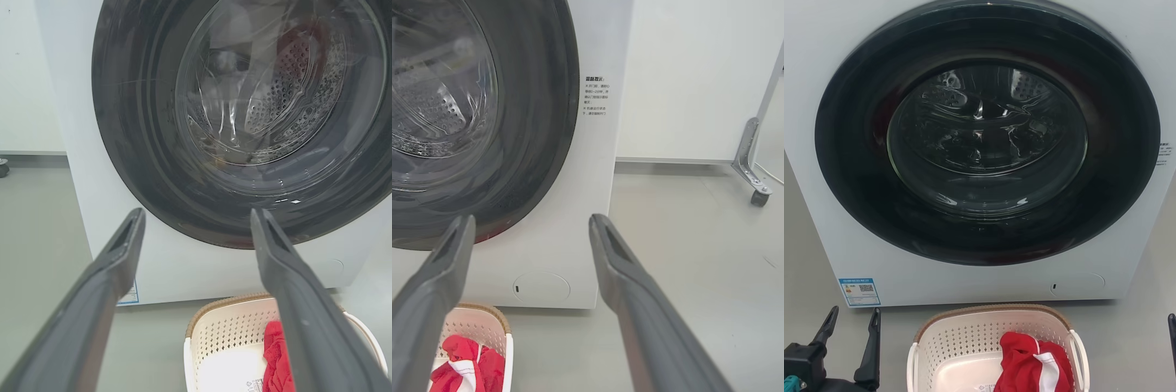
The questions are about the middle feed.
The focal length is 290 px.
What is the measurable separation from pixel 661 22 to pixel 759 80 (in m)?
0.380

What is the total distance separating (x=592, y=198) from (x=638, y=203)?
616mm

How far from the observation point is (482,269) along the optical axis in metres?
0.520

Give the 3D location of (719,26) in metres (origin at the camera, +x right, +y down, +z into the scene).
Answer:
(0.386, -0.504, 0.959)

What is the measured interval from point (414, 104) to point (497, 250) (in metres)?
0.273

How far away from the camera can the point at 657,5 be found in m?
0.922

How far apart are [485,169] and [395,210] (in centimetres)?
17.0

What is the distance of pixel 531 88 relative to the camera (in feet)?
1.195

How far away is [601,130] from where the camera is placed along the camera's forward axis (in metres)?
0.419

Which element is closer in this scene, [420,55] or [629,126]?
[420,55]

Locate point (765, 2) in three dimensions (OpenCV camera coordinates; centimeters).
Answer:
(50.7, -55.9, 94.0)

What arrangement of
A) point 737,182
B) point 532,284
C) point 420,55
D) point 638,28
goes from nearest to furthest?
point 420,55
point 532,284
point 638,28
point 737,182

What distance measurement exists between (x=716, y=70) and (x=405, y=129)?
3.122 ft

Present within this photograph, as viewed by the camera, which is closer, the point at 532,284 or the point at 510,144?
the point at 510,144

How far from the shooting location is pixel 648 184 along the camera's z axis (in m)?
1.202

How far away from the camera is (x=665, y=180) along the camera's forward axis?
123.5cm

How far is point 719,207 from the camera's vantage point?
106.6 cm

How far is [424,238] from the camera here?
43.6cm

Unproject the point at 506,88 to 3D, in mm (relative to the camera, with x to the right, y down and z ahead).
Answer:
(-104, -137, 369)

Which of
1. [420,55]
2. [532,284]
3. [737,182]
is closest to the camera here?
[420,55]

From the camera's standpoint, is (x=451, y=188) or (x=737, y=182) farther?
(x=737, y=182)

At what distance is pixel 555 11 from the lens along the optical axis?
0.327m

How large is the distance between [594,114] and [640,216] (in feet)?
2.087
